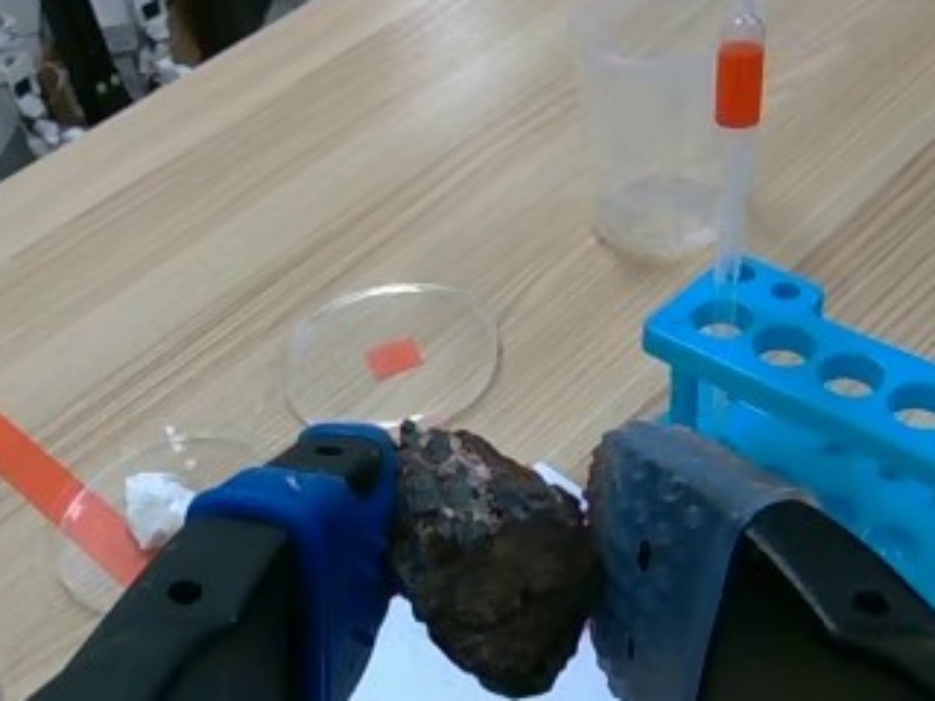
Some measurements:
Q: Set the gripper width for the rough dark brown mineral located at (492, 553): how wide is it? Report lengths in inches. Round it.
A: 1 inch
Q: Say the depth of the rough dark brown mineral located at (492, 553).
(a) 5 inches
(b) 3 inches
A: (a) 5 inches
